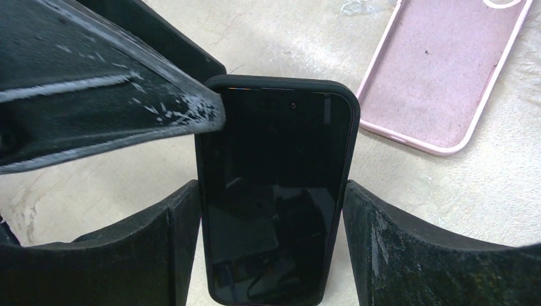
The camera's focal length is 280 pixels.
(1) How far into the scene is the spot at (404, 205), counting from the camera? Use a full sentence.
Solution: From the viewpoint of this photo, the spot at (404, 205) is 0.183 m away.
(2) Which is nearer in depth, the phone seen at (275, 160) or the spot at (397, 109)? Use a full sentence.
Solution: Between the phone seen at (275, 160) and the spot at (397, 109), the one that comes first in depth is the phone seen at (275, 160).
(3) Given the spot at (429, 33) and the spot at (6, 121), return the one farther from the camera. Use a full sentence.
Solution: Comparing the spot at (429, 33) with the spot at (6, 121), the object at greater depth is the spot at (429, 33).
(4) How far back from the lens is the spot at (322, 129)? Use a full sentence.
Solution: From the viewpoint of this photo, the spot at (322, 129) is 0.123 m away.
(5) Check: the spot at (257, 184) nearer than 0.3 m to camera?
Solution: Yep.
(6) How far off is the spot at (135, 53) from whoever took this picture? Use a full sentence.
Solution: Seen from the camera, the spot at (135, 53) lies at a depth of 0.091 m.
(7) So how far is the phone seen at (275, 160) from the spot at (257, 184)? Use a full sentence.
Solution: The straight-line distance between the phone seen at (275, 160) and the spot at (257, 184) is 0.017 m.
